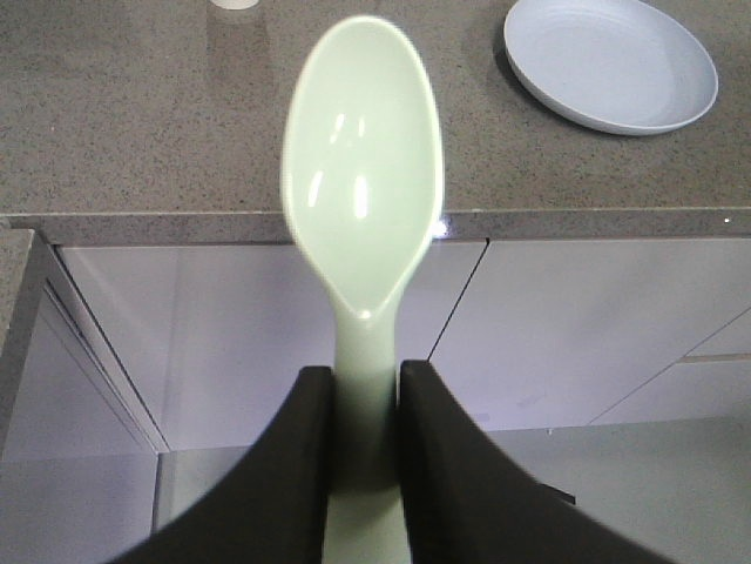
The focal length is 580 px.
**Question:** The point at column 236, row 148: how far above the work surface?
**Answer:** approx. 0.0 cm

